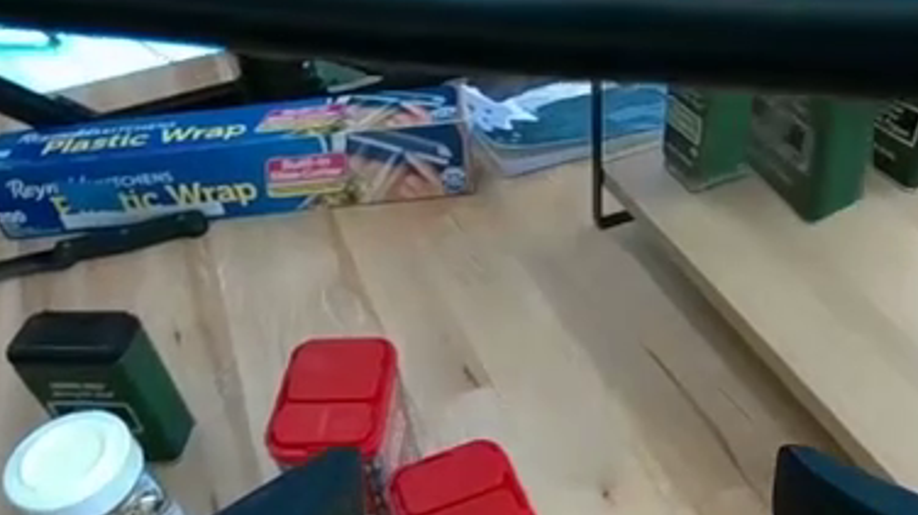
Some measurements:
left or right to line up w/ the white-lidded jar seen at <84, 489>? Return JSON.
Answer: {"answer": "left"}
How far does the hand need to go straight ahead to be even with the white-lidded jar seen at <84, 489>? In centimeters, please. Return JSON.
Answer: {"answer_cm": 14.2}
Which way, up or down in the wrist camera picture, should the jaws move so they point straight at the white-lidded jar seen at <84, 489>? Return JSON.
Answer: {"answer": "down"}
